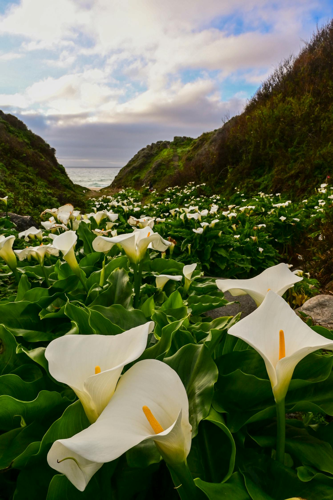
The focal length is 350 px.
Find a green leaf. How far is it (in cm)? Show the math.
Position in the image: (195, 379)
Edges: (190, 344), (195, 435)
Apparent size = √((195 − 190)² + (435 − 344)²) = 91 px
True size ≈ 12.6 cm
Depth = focal length × true size / apparent size = 350 × 12.6 / 91 = 48.5 cm
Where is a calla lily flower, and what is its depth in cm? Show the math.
Position in the image: (130, 424)
Edges: (58, 470), (183, 388)
Apparent size = √((183 − 58)² + (470 − 388)²) = 149 px
True size ≈ 14.8 cm
Depth = focal length × true size / apparent size = 350 × 14.8 / 149 = 34.8 cm
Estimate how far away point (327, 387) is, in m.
0.508
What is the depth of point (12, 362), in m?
0.605
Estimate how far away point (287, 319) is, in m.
0.443
